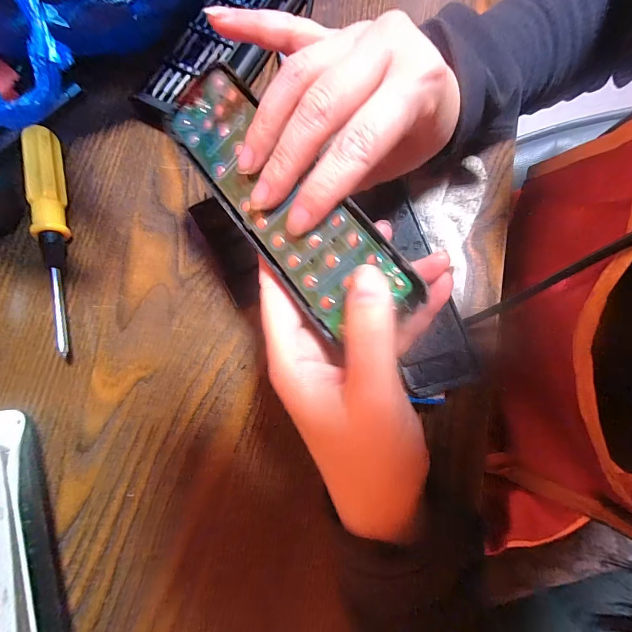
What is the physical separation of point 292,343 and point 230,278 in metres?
0.10

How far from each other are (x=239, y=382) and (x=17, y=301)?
156 mm

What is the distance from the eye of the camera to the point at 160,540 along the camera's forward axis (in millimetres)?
190

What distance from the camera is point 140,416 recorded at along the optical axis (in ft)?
0.67

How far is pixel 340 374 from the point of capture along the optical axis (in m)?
0.14

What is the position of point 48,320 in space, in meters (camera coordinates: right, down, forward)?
(-0.174, 0.003, 0.214)

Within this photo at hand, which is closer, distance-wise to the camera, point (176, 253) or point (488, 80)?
point (488, 80)

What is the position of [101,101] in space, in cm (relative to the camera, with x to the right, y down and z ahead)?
(-16.0, -15.9, 24.5)

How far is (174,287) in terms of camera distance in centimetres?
22.1

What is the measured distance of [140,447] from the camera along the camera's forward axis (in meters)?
0.20

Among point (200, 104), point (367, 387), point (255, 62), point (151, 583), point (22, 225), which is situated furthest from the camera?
point (255, 62)

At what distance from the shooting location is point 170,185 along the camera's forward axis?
0.768 ft

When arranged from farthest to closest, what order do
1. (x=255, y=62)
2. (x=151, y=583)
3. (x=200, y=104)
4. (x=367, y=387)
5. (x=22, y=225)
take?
(x=255, y=62), (x=22, y=225), (x=151, y=583), (x=200, y=104), (x=367, y=387)

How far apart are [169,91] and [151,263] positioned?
0.12 metres

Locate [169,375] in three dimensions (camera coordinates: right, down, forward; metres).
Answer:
(-0.093, 0.038, 0.210)

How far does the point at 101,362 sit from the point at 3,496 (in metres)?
0.08

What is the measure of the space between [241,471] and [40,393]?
13.5cm

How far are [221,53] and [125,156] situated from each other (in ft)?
0.34

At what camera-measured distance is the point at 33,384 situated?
20.5 centimetres

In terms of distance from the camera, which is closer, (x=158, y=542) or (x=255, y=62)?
(x=158, y=542)

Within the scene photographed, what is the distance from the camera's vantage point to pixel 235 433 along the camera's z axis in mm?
203

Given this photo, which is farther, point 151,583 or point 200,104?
point 151,583

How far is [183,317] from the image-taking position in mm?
217
